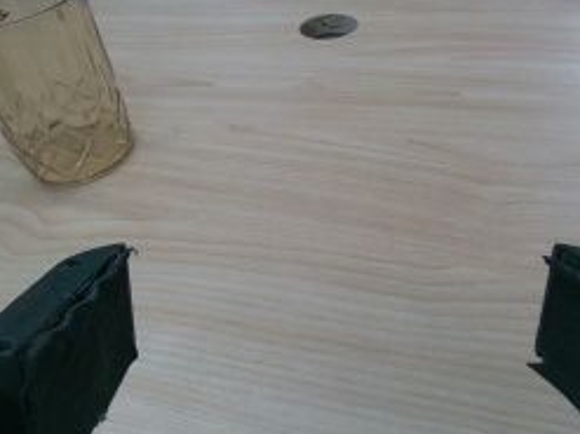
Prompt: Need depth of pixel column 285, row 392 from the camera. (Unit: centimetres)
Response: The range from the camera to pixel column 285, row 392 is 19.8 centimetres.

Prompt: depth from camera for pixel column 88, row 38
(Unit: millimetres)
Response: Pixel column 88, row 38 lies at roughly 288 millimetres from the camera.

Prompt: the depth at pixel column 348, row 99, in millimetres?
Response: The camera is separated from pixel column 348, row 99 by 347 millimetres.

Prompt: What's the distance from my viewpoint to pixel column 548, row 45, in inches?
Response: Measured from the camera, pixel column 548, row 45 is 14.5 inches away.

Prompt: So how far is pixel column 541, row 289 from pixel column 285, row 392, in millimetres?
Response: Straight-line distance, pixel column 541, row 289 to pixel column 285, row 392: 118 millimetres.

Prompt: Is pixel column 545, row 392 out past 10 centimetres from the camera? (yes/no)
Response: Yes.

